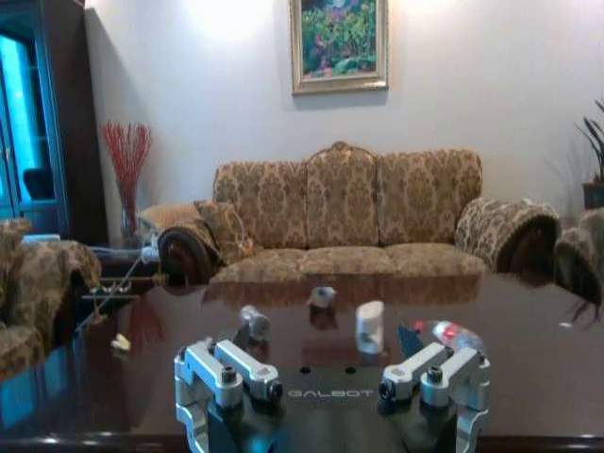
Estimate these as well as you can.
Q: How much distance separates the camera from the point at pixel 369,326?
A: approximately 0.7 m
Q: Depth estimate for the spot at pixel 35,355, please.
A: approximately 1.2 m
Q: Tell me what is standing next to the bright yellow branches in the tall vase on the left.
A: The branches in the vase on the left are red, not yellow, and they stand between the dark cabinet and the sofa.
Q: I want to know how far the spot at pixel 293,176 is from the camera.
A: approximately 2.3 m
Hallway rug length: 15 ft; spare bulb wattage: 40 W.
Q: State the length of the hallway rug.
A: 15 ft
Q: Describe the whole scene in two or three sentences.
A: A living room has a patterned brown and gold sofa against a pale wall, with matching armchairs partly visible at the sides. In front is a dark, glossy table with several small items scattered on it, and a pair of silver robot grippers reaches in from the bottom. A cabinet with a blue-lit look stands at the left, near a vase of red branches.
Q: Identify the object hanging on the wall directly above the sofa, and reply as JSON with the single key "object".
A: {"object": "framed painting"}
